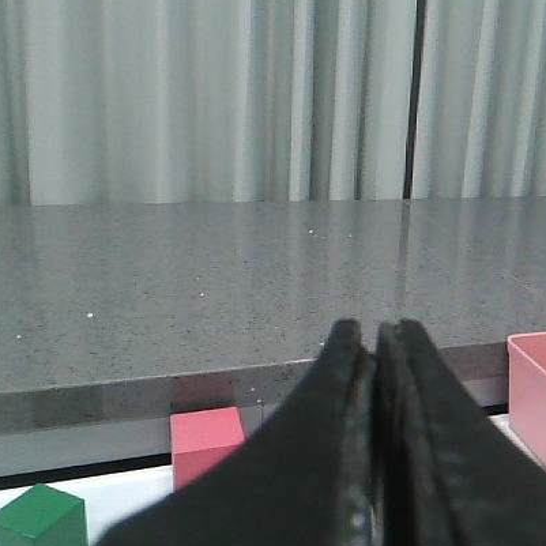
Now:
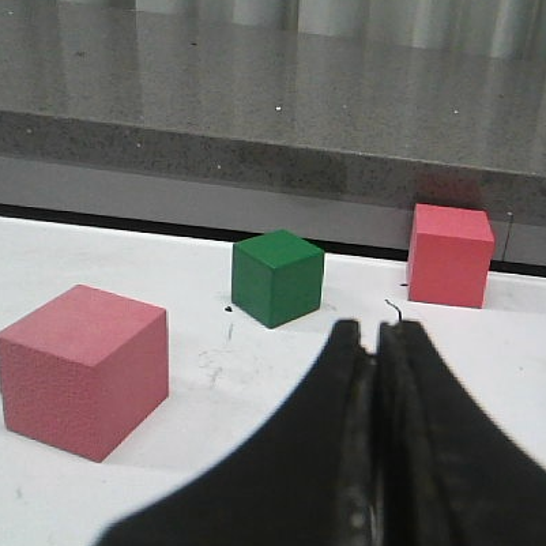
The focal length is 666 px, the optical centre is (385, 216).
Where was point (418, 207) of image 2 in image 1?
[174, 419]
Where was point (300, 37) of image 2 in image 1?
[35, 214]
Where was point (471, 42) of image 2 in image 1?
[216, 189]
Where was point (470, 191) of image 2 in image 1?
[220, 390]
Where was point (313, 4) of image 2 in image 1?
[46, 176]
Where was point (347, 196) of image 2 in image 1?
[103, 421]
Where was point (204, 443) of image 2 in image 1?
out of view
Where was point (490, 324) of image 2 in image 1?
hidden
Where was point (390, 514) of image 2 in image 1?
on the gripper
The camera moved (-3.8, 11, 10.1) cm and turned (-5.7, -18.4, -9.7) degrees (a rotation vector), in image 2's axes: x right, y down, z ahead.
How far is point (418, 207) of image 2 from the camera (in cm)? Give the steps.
In image 1: (174, 419)
Lens distortion: small
Without the rotation = (174, 419) rotated by (5.7, 18.4, 9.7) degrees = (373, 322)
Shift in y = 322 - 207 = 115 px
Pixels from centre = 322 - 216 = 106 px
Depth = (focal length * move down - pixels from centre * move ahead) / shift = (666 * 11 - 106 * 10.1) / 115 = (7326 - 1070.6) / 115 = 6255.4 / 115 = 54.4 cm
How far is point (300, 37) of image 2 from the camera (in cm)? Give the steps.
In image 1: (35, 214)
Lens distortion: small
Without the rotation = (35, 214) rotated by (5.7, 18.4, 9.7) degrees = (283, 114)
Shift in y = 114 - 37 = 77 px
Pixels from centre = 114 - 216 = -102 px
Depth = (focal length * move down - pixels from centre * move ahead) / shift = (666 * 11 - (-102) * 10.1) / 77 = (7326 - (-1030.2)) / 77 = 8356.2 / 77 = 108.5 cm
